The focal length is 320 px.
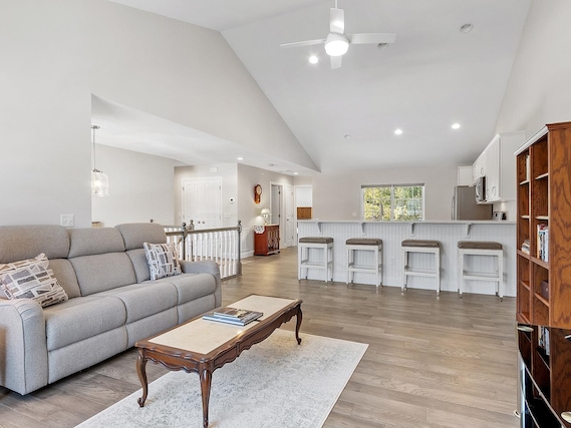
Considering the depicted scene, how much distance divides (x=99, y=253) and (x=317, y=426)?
8.84 ft

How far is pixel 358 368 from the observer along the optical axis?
2.47 meters

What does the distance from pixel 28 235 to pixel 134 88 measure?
202 cm

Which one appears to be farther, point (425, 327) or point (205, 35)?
point (205, 35)

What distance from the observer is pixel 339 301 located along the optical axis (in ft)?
14.1

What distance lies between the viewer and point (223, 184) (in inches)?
324

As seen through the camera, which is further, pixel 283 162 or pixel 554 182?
pixel 283 162

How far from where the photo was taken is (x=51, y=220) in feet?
10.6

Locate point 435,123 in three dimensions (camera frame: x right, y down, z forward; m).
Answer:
(2.98, -1.80, 6.34)

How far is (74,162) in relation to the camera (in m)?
3.41

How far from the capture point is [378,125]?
6.71 m

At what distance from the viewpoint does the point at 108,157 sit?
6.65 m

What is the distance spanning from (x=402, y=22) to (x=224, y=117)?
2941mm

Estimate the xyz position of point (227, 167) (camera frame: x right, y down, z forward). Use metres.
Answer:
(-1.45, -1.16, 8.16)

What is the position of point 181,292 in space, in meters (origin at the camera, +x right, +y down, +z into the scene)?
(-1.04, 0.78, 3.27)

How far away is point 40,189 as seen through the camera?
3.15 metres

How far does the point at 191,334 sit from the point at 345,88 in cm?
501

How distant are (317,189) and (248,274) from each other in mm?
4337

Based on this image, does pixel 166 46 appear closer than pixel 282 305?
No

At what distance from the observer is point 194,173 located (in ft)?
28.5

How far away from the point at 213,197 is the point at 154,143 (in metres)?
2.64

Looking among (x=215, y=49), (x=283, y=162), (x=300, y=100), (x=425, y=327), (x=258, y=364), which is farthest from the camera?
(x=283, y=162)

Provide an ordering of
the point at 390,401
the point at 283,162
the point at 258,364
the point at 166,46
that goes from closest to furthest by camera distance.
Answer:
the point at 390,401
the point at 258,364
the point at 166,46
the point at 283,162
